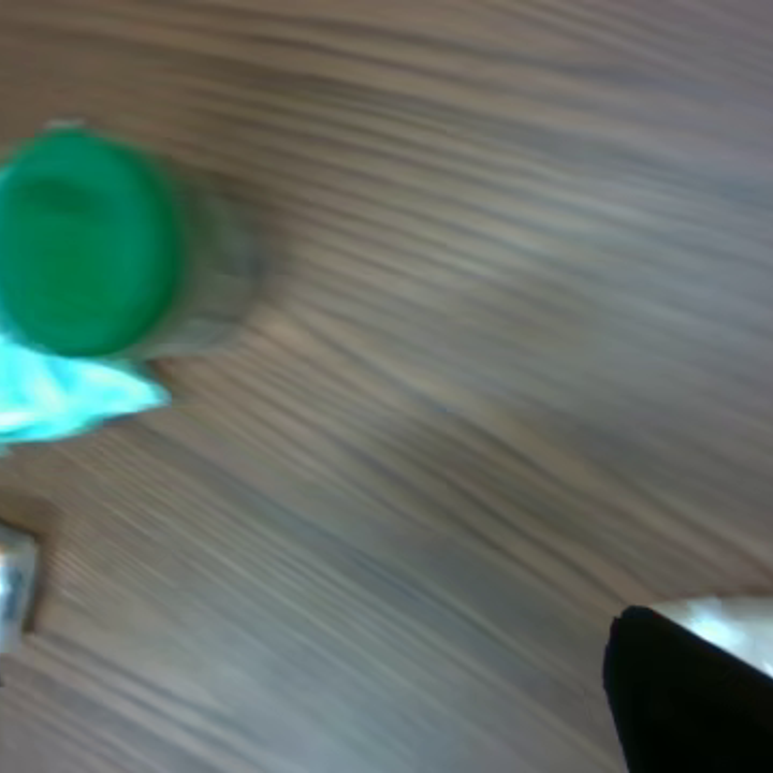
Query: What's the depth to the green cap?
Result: 19.5 cm
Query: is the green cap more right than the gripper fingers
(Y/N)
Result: N
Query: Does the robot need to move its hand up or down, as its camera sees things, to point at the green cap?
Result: up
